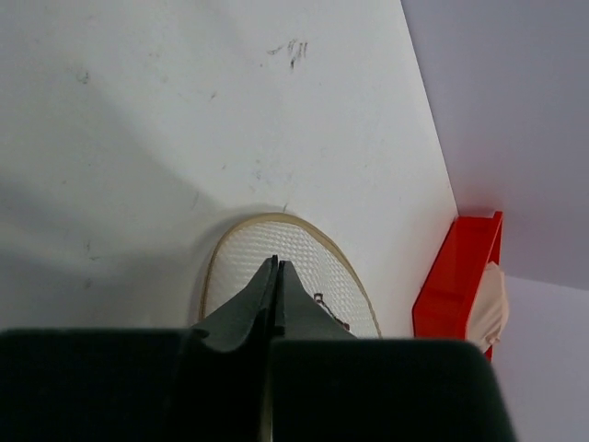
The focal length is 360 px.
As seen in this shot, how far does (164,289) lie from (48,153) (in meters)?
0.080

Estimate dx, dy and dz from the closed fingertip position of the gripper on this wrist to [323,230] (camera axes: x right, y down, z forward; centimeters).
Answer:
(3.1, -1.2, 14.7)

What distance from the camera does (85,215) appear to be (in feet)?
0.471

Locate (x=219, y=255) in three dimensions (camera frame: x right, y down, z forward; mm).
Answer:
(-42, 18, 205)

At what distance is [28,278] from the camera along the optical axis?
0.130 metres

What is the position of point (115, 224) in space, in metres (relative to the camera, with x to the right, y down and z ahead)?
(-0.076, 0.000, 0.154)

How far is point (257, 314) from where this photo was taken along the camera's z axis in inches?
3.44

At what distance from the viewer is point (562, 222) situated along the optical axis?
623mm

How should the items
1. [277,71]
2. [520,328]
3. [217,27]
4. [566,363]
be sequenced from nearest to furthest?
[217,27] → [277,71] → [566,363] → [520,328]

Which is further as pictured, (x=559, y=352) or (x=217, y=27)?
(x=559, y=352)

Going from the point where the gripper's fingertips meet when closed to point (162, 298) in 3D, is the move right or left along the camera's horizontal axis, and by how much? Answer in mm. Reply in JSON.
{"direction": "left", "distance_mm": 59}

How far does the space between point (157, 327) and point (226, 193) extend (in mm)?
79

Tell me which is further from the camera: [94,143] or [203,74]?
[203,74]

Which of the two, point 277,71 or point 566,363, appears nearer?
point 277,71

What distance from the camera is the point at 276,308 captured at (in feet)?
0.311

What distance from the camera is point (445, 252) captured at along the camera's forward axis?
23.91 inches

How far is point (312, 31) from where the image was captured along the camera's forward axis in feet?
0.819

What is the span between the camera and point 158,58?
0.527 ft

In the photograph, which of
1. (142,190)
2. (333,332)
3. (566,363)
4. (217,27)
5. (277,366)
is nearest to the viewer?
(277,366)

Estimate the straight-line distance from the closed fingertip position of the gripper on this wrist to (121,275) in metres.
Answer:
0.071

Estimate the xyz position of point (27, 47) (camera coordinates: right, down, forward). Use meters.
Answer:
(-0.091, -0.060, 0.122)

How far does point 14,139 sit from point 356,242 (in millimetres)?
281

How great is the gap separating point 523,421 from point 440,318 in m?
0.515

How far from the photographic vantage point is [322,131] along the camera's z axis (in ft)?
0.904

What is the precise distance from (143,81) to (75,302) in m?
0.097

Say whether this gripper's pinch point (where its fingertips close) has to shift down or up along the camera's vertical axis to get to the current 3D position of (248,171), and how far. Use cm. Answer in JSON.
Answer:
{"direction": "up", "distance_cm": 4.8}

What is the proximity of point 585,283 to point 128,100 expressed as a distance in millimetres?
996
